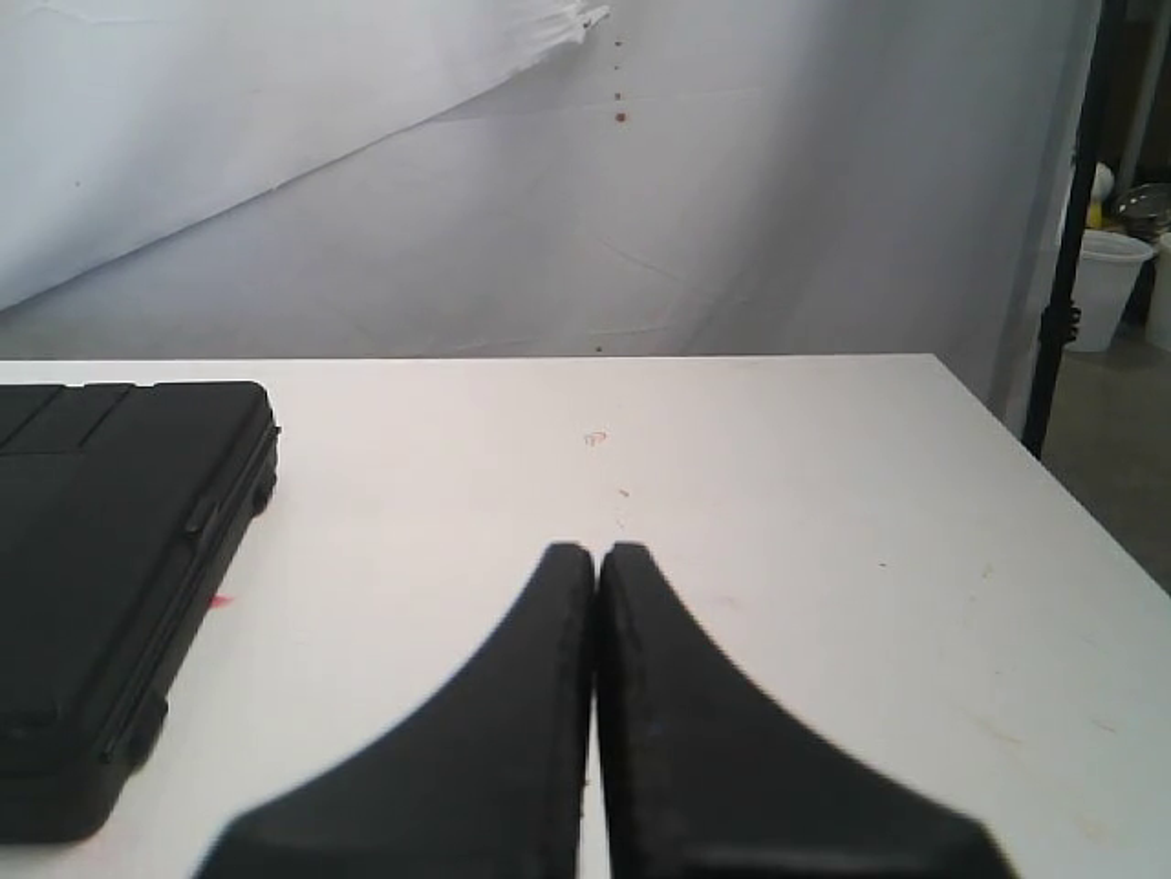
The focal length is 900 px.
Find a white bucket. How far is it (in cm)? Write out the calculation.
Location: (1111, 260)
Opposite edges: (1099, 350), (1120, 235)
Size in the image = √((1120 − 1099)² + (350 − 235)²) = 117 px
True size ≈ 36.0 cm
Distance = focal length × true size / size in the image = 900 × 36.0 / 117 = 276.9 cm
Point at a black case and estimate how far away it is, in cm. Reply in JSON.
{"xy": [132, 486], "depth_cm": 42.6}
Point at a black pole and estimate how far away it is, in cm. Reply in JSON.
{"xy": [1058, 319], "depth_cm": 96.3}
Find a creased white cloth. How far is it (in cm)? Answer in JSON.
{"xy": [152, 114], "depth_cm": 86.4}
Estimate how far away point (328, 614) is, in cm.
43.4
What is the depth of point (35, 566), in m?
0.37
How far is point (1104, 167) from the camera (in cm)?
359.7
